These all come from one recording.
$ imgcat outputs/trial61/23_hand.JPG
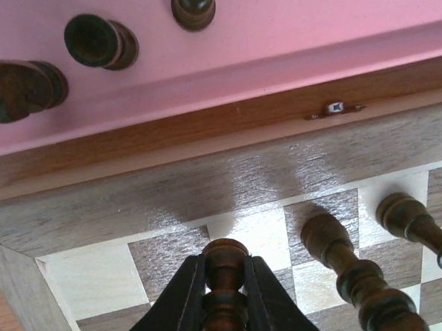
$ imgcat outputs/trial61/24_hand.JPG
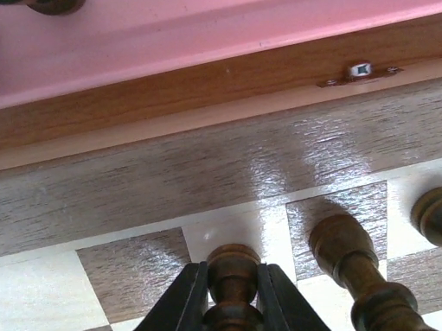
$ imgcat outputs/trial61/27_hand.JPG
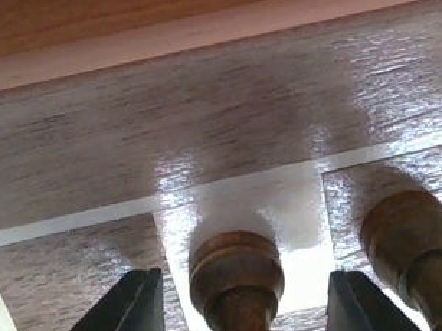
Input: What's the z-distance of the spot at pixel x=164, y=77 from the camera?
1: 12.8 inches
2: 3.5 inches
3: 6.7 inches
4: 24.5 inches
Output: 2
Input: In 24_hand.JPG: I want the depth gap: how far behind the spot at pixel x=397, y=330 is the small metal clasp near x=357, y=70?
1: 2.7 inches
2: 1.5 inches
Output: 2
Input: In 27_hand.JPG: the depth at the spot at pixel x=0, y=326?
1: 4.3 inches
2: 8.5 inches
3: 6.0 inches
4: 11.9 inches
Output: 1
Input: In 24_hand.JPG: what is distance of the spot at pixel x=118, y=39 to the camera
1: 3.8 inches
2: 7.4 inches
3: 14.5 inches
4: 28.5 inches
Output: 1
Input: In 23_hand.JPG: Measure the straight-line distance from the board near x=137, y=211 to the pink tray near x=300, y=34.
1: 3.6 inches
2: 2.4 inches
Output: 1
